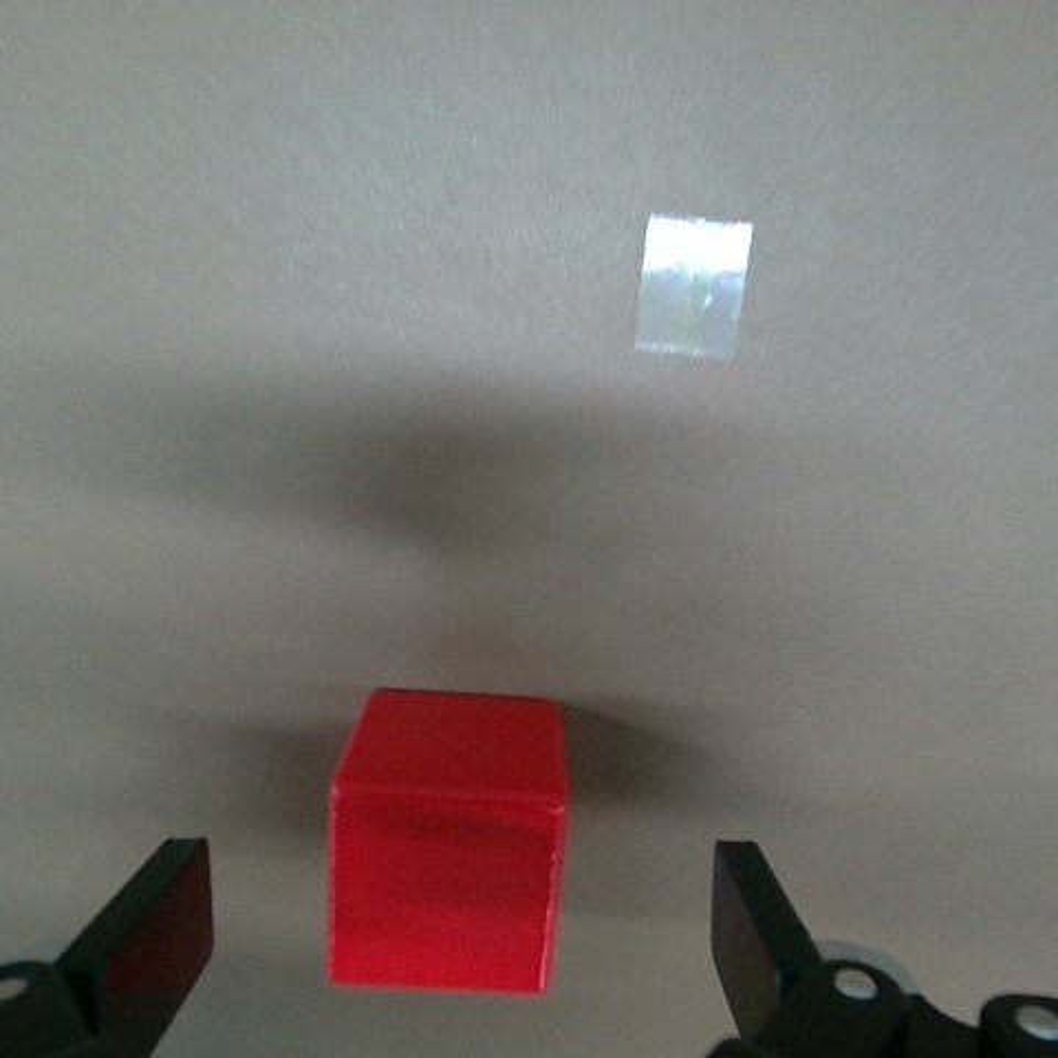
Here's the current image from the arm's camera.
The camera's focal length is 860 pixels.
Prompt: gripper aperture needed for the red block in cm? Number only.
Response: 4.8

